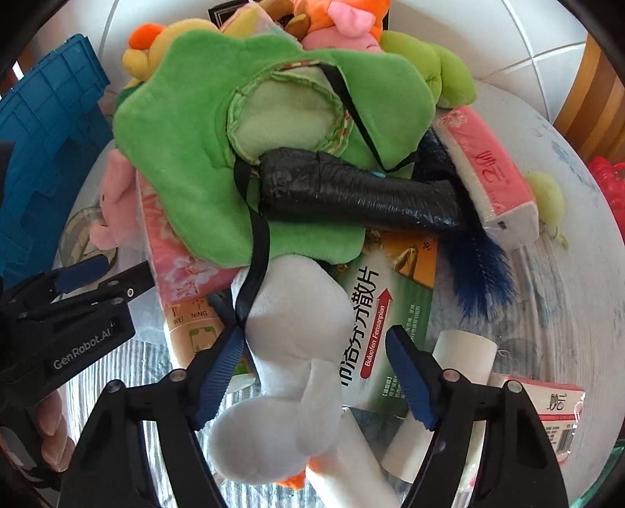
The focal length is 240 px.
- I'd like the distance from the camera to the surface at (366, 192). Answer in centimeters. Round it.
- About 13 centimeters
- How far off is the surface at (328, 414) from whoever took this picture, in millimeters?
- About 85 millimeters
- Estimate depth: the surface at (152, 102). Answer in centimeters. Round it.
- About 9 centimeters
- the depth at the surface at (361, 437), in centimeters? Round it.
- About 11 centimeters
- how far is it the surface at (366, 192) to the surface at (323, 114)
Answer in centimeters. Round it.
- About 7 centimeters
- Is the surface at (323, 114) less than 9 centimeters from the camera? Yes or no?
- No
